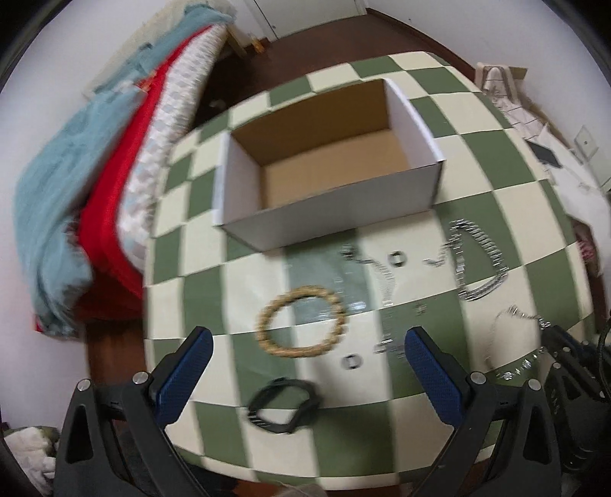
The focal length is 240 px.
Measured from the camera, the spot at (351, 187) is 147 millimetres away.
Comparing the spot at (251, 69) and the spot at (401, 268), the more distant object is the spot at (251, 69).
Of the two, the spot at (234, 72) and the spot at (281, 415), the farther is the spot at (234, 72).
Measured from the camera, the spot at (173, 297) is 262 millimetres away.
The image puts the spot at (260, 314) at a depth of 212 millimetres.
